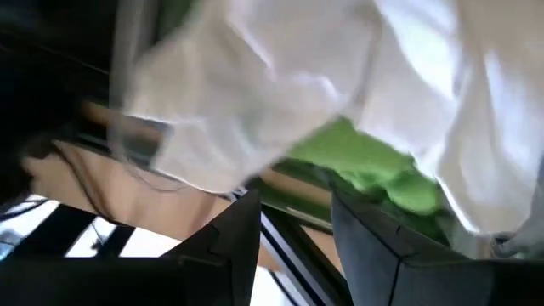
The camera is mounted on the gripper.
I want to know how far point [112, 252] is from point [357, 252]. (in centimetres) 35.9 centimetres
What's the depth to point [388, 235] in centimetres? 6.9 centimetres
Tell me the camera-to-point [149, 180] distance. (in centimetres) 26.4 centimetres
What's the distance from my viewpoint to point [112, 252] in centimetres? 34.2 centimetres
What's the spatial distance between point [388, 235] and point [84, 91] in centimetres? 25.1 centimetres
